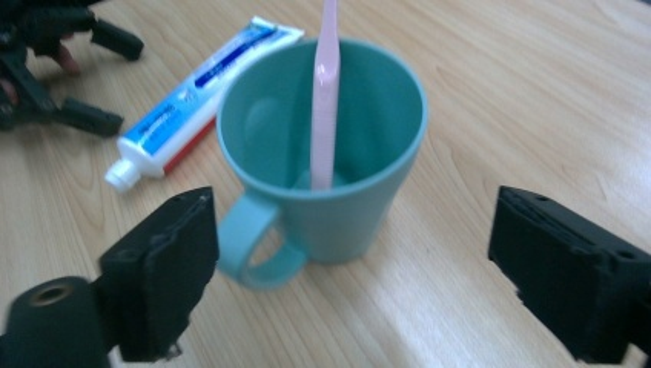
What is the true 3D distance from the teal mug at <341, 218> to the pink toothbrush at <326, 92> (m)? 0.063 m
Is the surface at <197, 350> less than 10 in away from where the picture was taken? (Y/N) Y
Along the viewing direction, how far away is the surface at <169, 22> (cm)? 35.5 cm
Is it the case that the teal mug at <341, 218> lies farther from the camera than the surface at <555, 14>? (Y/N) N
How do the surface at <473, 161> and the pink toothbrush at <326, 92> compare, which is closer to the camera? the pink toothbrush at <326, 92>
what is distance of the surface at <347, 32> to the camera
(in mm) 320 mm
